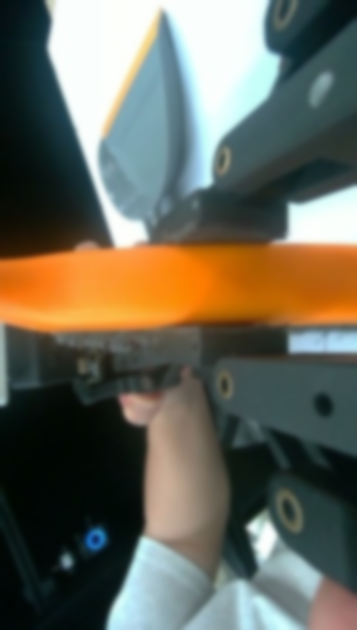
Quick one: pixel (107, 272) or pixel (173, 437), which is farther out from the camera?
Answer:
Comparing pixel (173, 437) with pixel (107, 272), the object at greater depth is pixel (173, 437).
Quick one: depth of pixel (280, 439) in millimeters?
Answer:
The camera sees pixel (280, 439) at a depth of 72 millimeters.
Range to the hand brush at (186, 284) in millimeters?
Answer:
The hand brush at (186, 284) sits 83 millimeters from the camera.
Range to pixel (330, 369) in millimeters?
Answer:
Seen from the camera, pixel (330, 369) lies at a depth of 46 millimeters.
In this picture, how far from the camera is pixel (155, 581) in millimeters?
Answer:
Seen from the camera, pixel (155, 581) lies at a depth of 329 millimeters.
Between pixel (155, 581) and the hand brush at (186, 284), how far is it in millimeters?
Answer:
Taking depth into account, the hand brush at (186, 284) and pixel (155, 581) are 375 millimeters apart.
